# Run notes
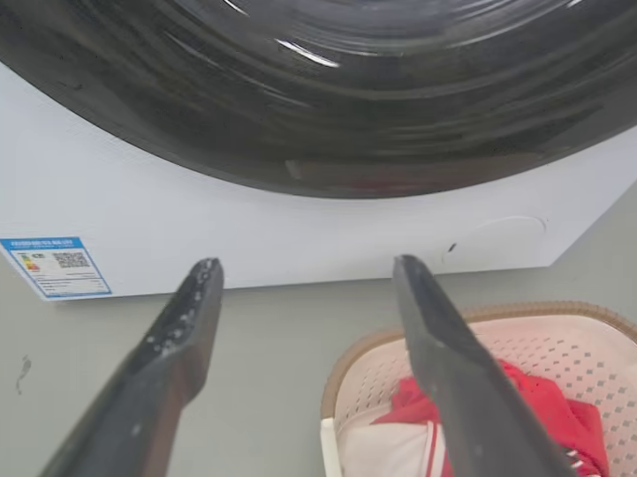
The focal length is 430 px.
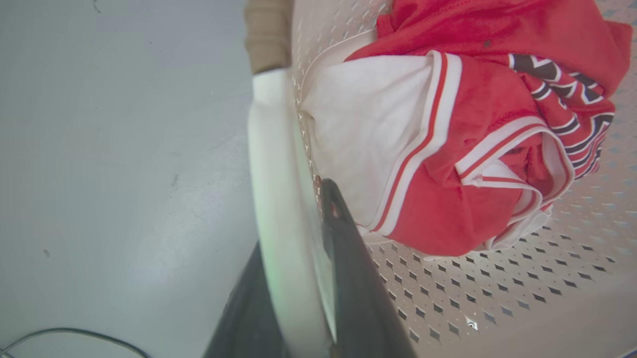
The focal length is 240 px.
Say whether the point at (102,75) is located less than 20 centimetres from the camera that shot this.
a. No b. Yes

a

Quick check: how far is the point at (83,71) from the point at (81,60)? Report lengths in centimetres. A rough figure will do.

2 centimetres

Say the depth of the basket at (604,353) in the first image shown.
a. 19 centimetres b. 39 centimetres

b

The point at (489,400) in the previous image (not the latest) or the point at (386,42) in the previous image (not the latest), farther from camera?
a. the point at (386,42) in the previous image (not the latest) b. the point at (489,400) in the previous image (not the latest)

a

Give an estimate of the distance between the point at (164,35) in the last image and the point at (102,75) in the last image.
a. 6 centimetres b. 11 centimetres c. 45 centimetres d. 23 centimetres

b

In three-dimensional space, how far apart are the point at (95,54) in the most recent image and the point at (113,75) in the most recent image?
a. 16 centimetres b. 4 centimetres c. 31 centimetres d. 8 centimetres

b

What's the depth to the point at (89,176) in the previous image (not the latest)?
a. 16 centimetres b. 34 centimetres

b

